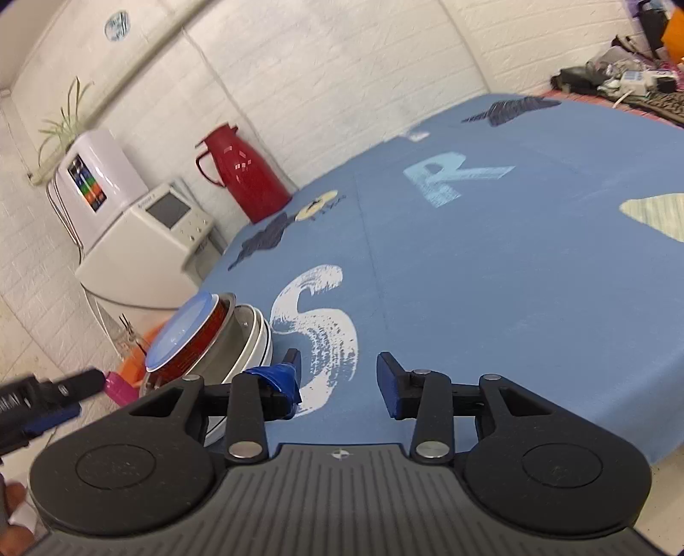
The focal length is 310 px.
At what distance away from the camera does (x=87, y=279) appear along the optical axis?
81.4 cm

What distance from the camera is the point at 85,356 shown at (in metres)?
0.803

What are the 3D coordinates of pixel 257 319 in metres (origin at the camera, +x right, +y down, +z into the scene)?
(-0.079, 0.038, 0.290)

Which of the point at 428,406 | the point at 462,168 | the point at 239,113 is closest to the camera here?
the point at 428,406

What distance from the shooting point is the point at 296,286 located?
40.9cm

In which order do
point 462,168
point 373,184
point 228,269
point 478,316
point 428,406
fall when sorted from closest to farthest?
point 428,406, point 478,316, point 462,168, point 373,184, point 228,269

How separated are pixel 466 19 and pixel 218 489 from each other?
1.069m

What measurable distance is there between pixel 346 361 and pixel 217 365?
11.2 cm

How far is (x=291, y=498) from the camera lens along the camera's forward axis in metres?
0.043

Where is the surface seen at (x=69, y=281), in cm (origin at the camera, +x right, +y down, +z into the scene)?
(-98.1, 0.8, 83.8)

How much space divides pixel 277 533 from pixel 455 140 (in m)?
0.621

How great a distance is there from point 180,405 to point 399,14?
99.6cm

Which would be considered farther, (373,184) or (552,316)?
(373,184)

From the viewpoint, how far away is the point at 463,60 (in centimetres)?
72.3

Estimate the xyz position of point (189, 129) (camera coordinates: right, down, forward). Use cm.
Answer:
(-47.4, -46.4, 83.0)

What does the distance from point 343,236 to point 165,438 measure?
0.412 metres

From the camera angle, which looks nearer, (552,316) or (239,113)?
(552,316)

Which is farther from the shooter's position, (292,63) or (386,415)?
(292,63)

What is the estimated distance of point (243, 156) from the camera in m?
0.800

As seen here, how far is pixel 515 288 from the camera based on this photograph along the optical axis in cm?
20.9

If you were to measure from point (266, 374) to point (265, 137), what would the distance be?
901 millimetres

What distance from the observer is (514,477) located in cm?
4.3

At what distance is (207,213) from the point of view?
3.203 ft
